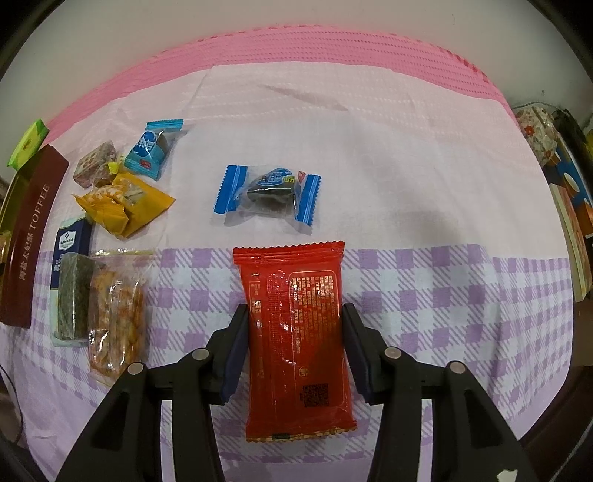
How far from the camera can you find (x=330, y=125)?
0.167 metres

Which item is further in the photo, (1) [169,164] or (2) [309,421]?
(1) [169,164]

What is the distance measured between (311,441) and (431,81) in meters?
0.400

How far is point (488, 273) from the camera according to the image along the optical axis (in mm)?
111

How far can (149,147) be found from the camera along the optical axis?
5.61 inches

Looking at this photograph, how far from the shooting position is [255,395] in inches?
3.79

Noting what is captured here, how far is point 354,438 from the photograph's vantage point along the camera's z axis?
101 millimetres

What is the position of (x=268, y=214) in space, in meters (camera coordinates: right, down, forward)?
(-0.017, -0.024, 0.143)

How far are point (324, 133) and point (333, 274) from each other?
11.6 centimetres

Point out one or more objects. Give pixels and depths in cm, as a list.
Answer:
- red packet (297, 319): 10.9 cm

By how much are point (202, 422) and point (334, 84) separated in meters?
0.268

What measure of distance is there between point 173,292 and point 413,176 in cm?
18.6

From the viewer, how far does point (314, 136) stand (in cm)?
16.3

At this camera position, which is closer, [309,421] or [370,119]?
[309,421]

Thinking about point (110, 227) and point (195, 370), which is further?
point (110, 227)

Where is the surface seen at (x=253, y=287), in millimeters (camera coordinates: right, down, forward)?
(-21, 18, 115)

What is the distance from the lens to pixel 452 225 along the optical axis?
0.448ft

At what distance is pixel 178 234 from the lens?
0.141m
